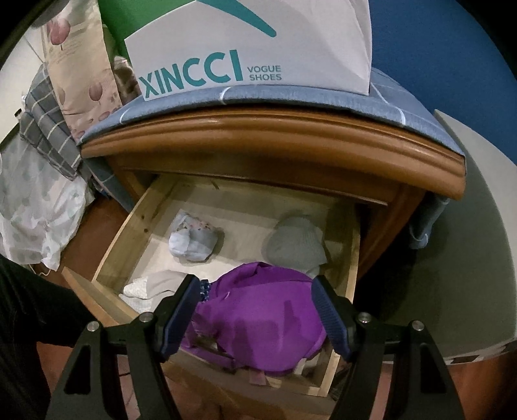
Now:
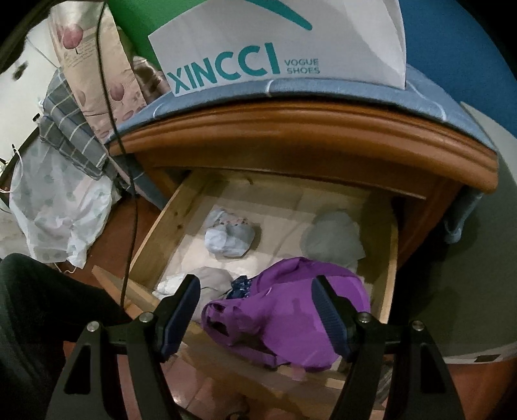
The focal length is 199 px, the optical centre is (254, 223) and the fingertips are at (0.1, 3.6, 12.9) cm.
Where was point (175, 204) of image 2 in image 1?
[142, 208]
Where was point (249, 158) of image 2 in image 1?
[212, 163]
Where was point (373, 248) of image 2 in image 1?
[334, 254]
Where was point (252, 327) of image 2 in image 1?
[209, 330]
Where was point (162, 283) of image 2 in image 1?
[128, 286]
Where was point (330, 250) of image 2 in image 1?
[291, 255]
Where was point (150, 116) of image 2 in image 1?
[117, 120]
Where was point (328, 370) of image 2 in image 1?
[291, 374]
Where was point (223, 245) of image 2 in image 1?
[185, 249]
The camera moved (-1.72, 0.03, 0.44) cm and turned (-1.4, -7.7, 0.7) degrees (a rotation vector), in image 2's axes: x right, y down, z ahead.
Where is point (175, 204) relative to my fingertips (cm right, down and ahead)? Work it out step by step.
Match in image 1: (142, 208)
Lens distortion: too large to triangulate
Estimated depth ≈ 34.1 cm
Right of the camera ≈ -14.5 cm
Down from the camera ≈ -3.3 cm
From the fingertips = (right, down, depth) - fingertips = (-14.5, -3.3, 34.1) - (0.1, 3.6, 12.9) = (-14.6, -6.9, 21.2) cm
Is that point where the fingertips would close? no
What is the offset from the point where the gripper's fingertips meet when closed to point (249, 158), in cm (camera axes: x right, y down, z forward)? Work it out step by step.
Match in image 1: (212, 163)
Lens distortion: too large to triangulate
Estimated depth ≈ 19.5 cm
Right of the camera ≈ -0.5 cm
Down from the camera ≈ -6.6 cm
From the fingertips = (right, down, depth) - fingertips = (-0.5, -6.6, 19.5) - (0.1, 3.6, 12.9) = (-0.6, -10.2, 6.6) cm
Is that point where the fingertips would close? no
